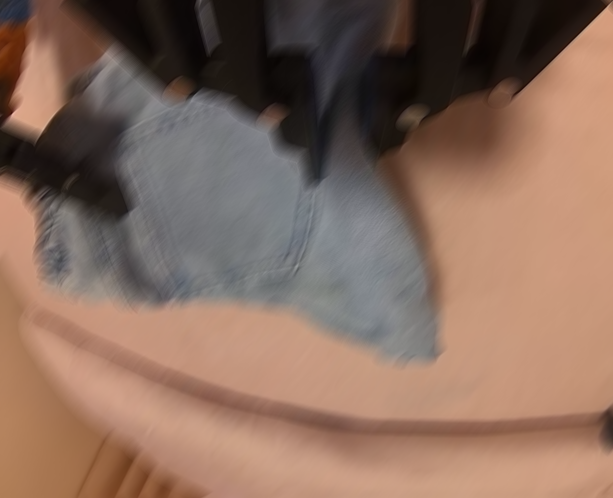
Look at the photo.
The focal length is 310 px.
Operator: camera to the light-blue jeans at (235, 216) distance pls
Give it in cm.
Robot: About 14.2 cm
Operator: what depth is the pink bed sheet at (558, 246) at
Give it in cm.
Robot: About 14.1 cm
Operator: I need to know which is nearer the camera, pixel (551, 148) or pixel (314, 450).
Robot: Pixel (551, 148)
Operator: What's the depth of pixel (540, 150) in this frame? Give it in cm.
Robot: About 11.8 cm
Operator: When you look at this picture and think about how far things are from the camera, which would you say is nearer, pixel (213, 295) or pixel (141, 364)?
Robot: Pixel (213, 295)
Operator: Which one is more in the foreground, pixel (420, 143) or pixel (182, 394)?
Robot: Pixel (420, 143)
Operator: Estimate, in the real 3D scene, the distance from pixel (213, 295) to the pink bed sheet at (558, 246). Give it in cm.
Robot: About 20.5 cm
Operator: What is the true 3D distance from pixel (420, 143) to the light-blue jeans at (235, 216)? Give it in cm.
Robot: About 9.8 cm
